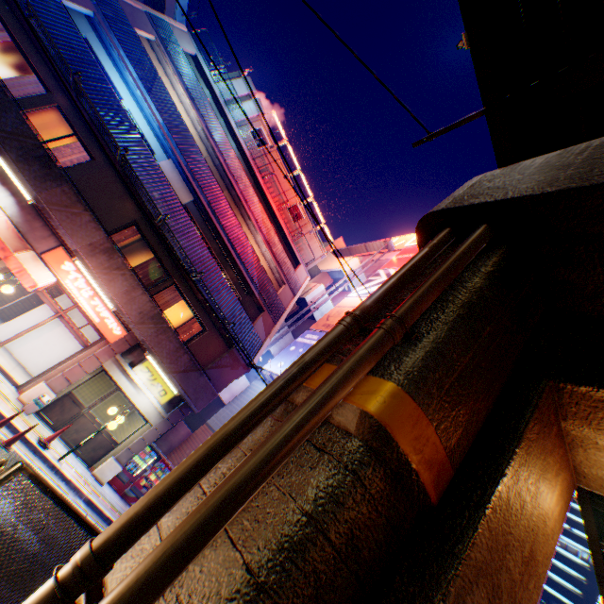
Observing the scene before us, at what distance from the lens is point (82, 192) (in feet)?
39.2

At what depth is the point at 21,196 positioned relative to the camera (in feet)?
35.3

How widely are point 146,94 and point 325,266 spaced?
60.5ft

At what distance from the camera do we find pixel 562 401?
2857 mm

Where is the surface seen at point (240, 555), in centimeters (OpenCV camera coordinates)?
(-38, 154, 183)

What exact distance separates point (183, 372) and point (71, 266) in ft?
19.4

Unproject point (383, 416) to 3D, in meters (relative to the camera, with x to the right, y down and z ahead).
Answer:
(0.60, 0.84, 2.21)

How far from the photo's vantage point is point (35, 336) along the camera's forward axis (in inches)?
532

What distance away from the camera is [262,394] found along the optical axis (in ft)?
8.50

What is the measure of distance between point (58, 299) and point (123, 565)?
15565 millimetres

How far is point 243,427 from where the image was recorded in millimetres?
2424

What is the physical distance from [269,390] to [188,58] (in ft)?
81.8

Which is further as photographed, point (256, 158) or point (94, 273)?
point (256, 158)

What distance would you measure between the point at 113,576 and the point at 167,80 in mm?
22066

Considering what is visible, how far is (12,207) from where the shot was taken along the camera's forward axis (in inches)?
419

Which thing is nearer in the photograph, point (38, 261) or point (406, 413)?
point (406, 413)

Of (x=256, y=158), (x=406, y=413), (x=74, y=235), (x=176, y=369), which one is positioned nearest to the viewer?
(x=406, y=413)

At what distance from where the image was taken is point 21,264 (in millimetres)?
10219

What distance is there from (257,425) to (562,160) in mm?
4510

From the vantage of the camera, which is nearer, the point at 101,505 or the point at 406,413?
the point at 406,413

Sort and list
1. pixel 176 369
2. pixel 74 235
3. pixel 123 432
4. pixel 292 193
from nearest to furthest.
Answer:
pixel 74 235, pixel 176 369, pixel 123 432, pixel 292 193

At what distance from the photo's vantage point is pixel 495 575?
2.21 m

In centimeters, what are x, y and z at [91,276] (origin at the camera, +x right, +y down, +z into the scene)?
(-797, -94, 1141)
